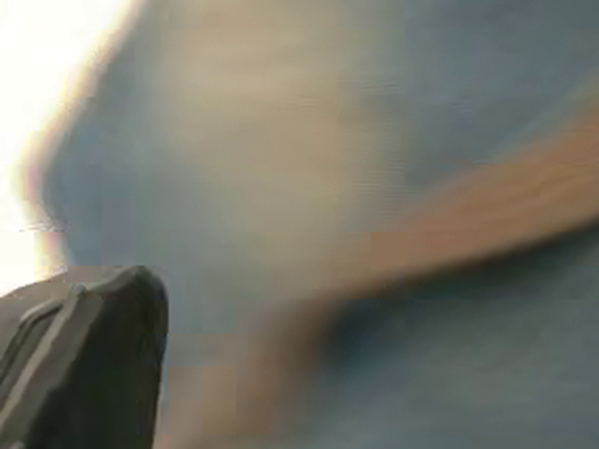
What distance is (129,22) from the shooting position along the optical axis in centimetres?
38.9

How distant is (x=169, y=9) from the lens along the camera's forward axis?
0.36m

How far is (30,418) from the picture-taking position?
0.07 meters

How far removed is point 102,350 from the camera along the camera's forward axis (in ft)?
0.25

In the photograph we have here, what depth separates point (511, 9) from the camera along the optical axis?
0.19m

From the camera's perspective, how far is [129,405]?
0.268ft

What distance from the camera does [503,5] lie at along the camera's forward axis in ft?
0.63

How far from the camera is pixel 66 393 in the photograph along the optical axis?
0.07m

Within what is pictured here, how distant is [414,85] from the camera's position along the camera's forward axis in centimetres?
21.3
